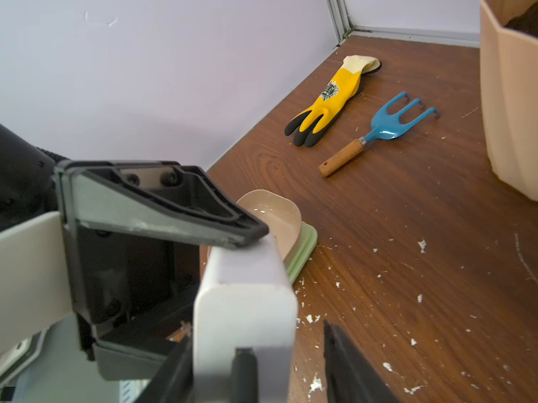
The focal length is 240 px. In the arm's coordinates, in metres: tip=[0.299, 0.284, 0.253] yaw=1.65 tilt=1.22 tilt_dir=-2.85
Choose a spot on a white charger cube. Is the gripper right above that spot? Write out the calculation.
White charger cube: at (243, 309)
Spot straight below the gripper: (257, 342)
Error right in the image ≈ 0.016 m (as if seen from straight overhead; perspective puts the point's pixel left of the landing spot)
Error up in the image ≈ -0.001 m
Image right, in the arm's axes = (cos(yaw), sin(yaw)) = (cos(1.65), sin(1.65)) = (-0.079, 0.997)
Image up, in the arm's axes = (-sin(yaw), cos(yaw)) = (-0.997, -0.079)
Move = error right × image right + error up × image up = 0.016 × (-0.079, 0.997) + (-0.001) × (-0.997, -0.079) = (0.000, 0.016) m
New position = tip + move = (0.299, 0.284) + (0.000, 0.016) = (0.299, 0.300) m
Distance to move = √(0.000² + 0.016²) = 0.016 m
Lined up (within 0.02 m)? 0.016 < 0.02, so yes
